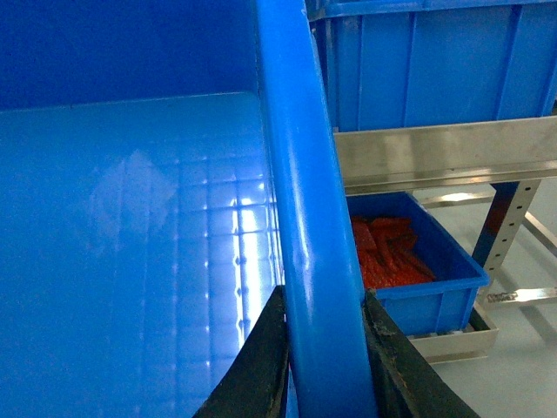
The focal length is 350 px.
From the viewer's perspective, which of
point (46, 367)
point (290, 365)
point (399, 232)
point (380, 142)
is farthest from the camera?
point (399, 232)

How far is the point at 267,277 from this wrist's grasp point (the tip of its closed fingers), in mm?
139

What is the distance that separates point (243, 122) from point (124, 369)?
196mm

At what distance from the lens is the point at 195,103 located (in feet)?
0.934

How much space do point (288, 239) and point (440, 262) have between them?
947mm

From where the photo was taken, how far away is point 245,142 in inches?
10.92

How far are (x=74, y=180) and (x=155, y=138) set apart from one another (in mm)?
67

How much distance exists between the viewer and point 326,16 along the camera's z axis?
41.2 centimetres

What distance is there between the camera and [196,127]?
0.277 m

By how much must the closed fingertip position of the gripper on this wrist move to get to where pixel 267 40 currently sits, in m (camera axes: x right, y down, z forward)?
(-0.014, -0.075, 0.003)

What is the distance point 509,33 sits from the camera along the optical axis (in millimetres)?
438

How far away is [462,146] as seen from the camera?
1.691 ft

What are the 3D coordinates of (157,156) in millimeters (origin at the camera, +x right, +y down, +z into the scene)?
(-98, -46, 268)

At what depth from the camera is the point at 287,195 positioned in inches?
3.42

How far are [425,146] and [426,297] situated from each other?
46.2 cm

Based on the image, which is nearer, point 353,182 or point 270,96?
point 270,96

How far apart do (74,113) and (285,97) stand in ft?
0.855

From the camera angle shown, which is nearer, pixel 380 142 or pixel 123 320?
pixel 123 320

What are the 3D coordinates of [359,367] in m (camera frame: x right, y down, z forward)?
(0.015, 0.031, 0.071)

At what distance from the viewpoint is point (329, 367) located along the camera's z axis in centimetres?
7.1

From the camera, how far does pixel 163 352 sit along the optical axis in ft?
0.720

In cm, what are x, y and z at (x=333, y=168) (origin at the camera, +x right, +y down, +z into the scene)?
(1.2, -1.2, 9.0)

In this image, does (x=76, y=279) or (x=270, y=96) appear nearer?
(x=270, y=96)

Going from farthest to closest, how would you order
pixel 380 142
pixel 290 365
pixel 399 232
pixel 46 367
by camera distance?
pixel 399 232, pixel 380 142, pixel 46 367, pixel 290 365

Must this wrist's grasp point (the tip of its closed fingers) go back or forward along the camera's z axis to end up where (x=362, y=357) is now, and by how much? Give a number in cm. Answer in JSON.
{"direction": "back", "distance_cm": 2.8}

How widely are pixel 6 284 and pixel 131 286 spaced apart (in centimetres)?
8.4

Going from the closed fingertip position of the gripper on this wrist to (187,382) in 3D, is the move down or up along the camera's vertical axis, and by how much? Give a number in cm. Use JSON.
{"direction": "down", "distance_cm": 7.9}
